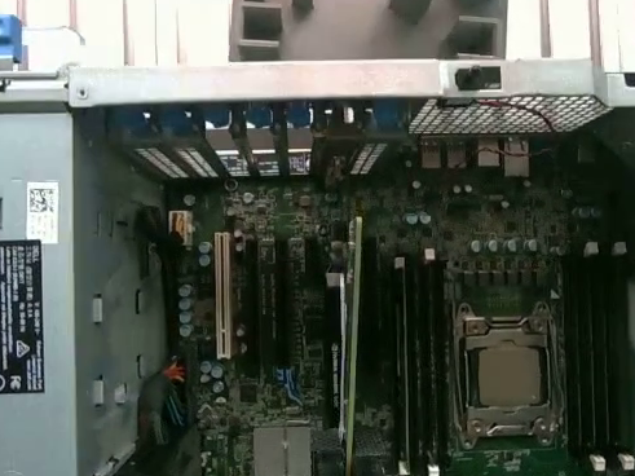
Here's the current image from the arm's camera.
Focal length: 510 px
* **straight-line distance pixel <347, 35> to the socket located at <506, 370>:** 27.0 centimeters
* **the socket located at <506, 370> camera range:** 35.7 centimeters
* **pixel <345, 234> z-depth:** 36.6 centimeters
* **measured depth of pixel <347, 35>:** 38.8 centimeters
* **pixel <148, 118> to pixel <345, 234> dist:** 16.4 centimeters
